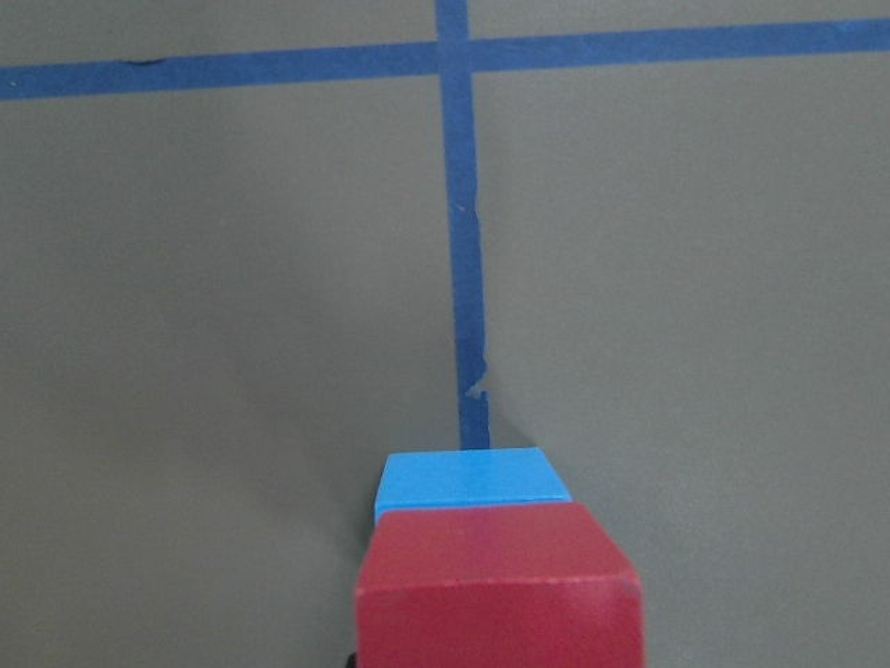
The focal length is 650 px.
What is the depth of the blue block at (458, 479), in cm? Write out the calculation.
Real size ≈ 5.0 cm
Endpoints: (379, 488), (554, 470)
Size in pixels = √((554 − 379)² + (488 − 470)²) = 176 px
Depth = focal length × real size / size in pixels = 650 × 5.0 / 176 = 18.5 cm
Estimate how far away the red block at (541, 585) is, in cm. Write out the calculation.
Real size ≈ 5.0 cm
Endpoints: (358, 585), (640, 585)
Size in pixels = 640 − 358 = 282 px
Depth = focal length × real size / size in pixels = 650 × 5.0 / 282 = 11.5 cm
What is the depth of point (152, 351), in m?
0.206
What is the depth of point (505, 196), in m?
0.205
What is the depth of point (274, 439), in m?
0.209
